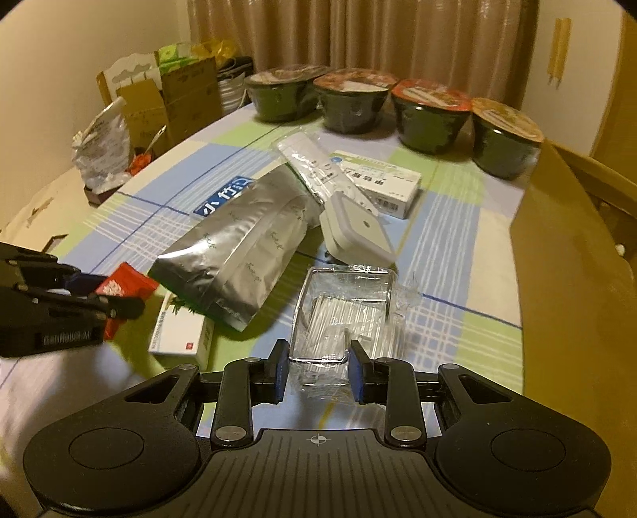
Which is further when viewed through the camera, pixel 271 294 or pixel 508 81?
pixel 508 81

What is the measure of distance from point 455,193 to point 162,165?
1.419 feet

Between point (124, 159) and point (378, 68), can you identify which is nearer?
point (124, 159)

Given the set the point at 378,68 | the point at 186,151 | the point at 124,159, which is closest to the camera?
the point at 186,151

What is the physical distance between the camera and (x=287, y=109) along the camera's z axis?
1.594ft

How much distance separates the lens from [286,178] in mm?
285

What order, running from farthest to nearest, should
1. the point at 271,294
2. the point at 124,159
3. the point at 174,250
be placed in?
the point at 124,159 > the point at 271,294 > the point at 174,250

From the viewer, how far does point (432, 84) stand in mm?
455

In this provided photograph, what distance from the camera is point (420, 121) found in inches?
15.25

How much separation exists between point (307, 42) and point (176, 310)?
1.465 metres

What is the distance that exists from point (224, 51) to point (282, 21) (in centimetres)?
32.5

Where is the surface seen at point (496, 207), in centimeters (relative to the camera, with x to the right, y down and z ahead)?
(23.1, -6.9, 33.7)

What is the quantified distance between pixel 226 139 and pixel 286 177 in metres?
0.246

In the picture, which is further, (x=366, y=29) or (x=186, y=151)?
(x=366, y=29)

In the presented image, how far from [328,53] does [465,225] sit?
1.269 m

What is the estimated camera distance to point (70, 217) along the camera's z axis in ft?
2.580

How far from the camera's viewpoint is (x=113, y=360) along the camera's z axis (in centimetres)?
19.5

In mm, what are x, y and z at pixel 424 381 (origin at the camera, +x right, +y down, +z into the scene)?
(33, 37, 82)

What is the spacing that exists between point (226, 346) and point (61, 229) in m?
0.996

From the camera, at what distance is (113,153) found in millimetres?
847

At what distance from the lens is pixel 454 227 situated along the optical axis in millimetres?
307

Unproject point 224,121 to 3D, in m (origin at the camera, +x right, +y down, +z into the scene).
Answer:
(-0.183, -0.272, 0.526)

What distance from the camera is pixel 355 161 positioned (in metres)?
0.356
